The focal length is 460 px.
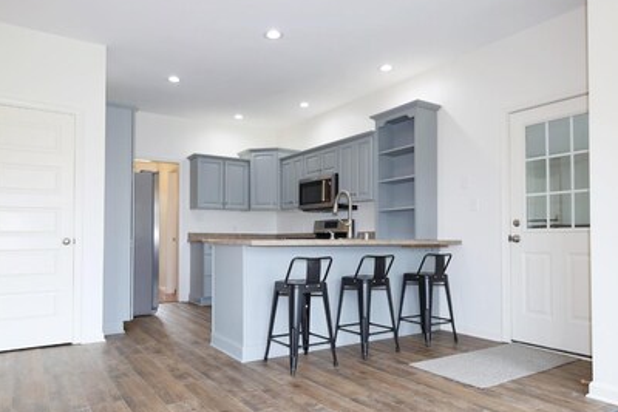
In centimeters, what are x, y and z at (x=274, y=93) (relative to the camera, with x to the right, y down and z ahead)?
(-44, -139, 582)

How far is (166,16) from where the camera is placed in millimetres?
3736

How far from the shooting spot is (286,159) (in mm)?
7072

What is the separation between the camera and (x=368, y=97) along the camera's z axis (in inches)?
233

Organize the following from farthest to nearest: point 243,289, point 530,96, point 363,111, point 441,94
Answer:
point 363,111
point 441,94
point 530,96
point 243,289

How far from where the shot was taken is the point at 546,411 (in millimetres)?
2506

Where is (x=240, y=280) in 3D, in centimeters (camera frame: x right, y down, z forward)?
(-54, 58, 353)

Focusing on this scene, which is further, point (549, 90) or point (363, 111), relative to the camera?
point (363, 111)

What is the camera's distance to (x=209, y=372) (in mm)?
3121

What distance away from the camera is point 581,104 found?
12.4 ft

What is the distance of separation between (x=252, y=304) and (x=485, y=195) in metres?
2.42

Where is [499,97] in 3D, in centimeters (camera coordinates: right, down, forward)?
(173, -97, 434)

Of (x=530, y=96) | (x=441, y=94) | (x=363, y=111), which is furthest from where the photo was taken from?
(x=363, y=111)

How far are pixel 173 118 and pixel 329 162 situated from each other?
256 centimetres

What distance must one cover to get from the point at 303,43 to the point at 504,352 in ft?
10.5

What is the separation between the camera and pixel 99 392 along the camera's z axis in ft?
8.77

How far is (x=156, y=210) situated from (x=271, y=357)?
9.65 feet

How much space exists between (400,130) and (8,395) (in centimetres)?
439

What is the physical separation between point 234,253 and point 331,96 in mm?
3071

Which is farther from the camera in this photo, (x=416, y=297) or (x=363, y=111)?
(x=363, y=111)

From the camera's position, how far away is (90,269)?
3.94 meters

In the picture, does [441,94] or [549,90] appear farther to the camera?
[441,94]

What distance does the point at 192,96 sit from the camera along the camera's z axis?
5.88 metres
